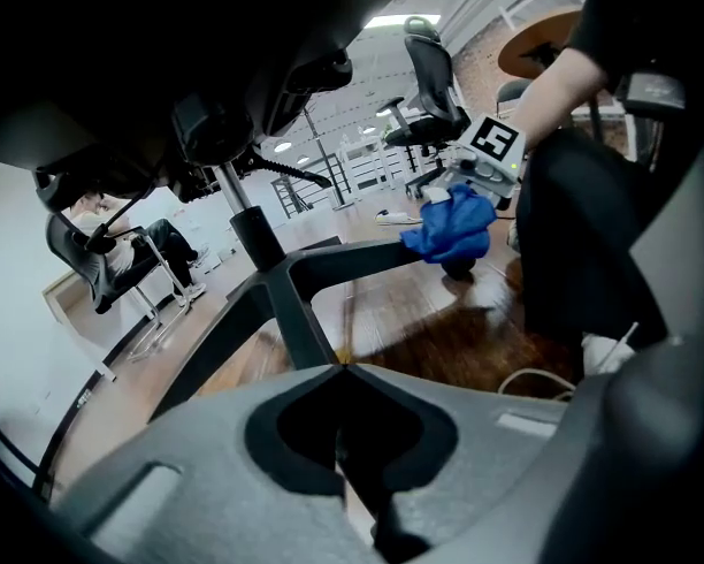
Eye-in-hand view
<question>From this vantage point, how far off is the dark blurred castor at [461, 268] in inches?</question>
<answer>12.3 inches.</answer>
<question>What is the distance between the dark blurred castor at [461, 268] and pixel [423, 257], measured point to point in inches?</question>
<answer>4.8 inches.</answer>
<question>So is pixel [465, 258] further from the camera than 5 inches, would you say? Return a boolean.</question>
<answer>True</answer>
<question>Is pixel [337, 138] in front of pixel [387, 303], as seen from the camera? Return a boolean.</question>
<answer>False</answer>
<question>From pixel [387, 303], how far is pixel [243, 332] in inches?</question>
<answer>10.4 inches.</answer>
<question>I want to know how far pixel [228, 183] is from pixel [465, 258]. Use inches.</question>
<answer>13.4 inches.</answer>
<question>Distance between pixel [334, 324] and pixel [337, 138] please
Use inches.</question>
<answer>151.0 inches.</answer>
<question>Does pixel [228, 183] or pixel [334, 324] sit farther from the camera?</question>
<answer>Pixel [334, 324].</answer>
